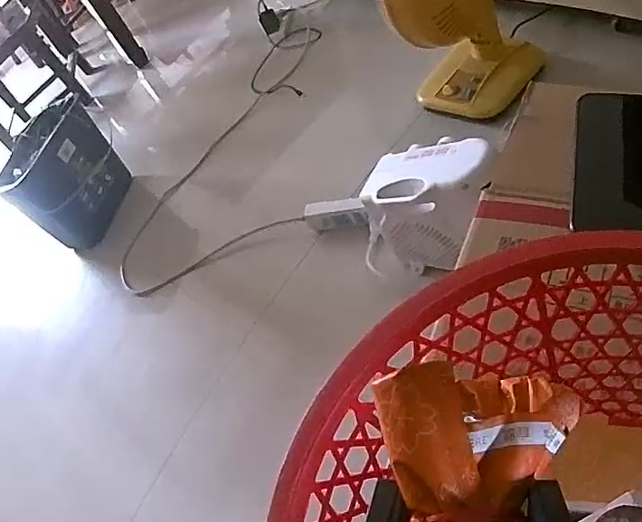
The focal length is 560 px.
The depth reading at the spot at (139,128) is 160.9 centimetres.
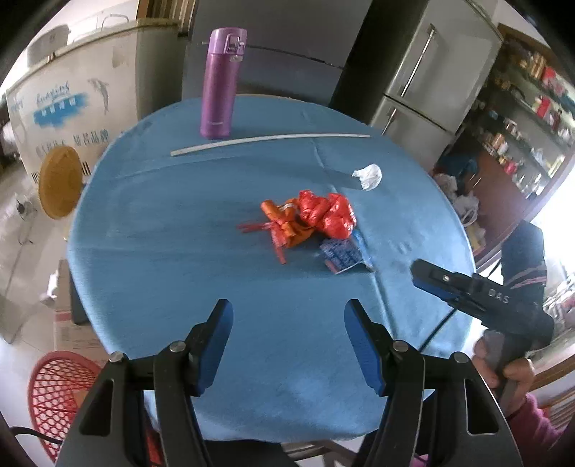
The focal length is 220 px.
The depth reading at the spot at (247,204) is 30.0 centimetres.
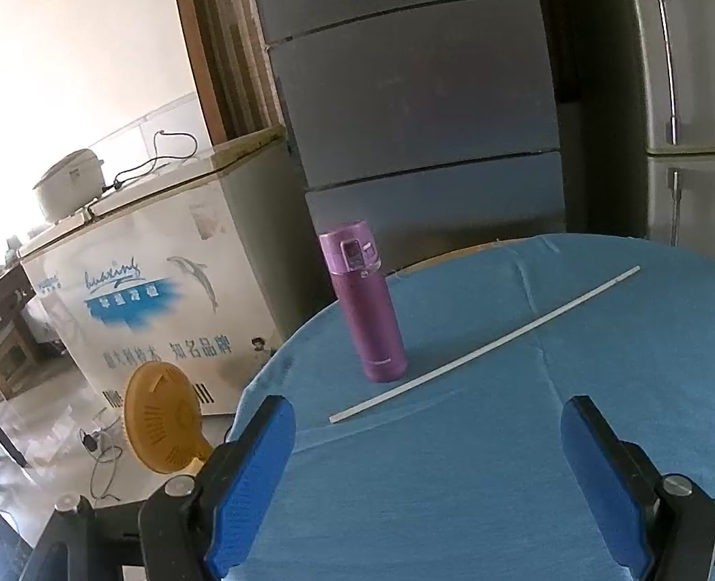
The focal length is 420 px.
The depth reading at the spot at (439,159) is 83.7 centimetres.
